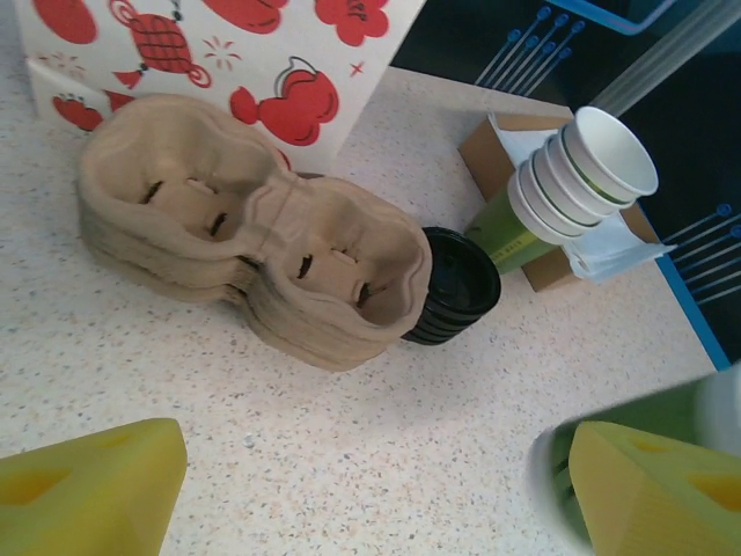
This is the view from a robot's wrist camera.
[request] From the camera's viewpoint, on which side of the black lids is the pulp cup carriers located: right or left?
[reply] left
[request] Which way should I push the pulp cup carriers to get it closer to the black lids: left or right, from the camera's view?
[reply] right
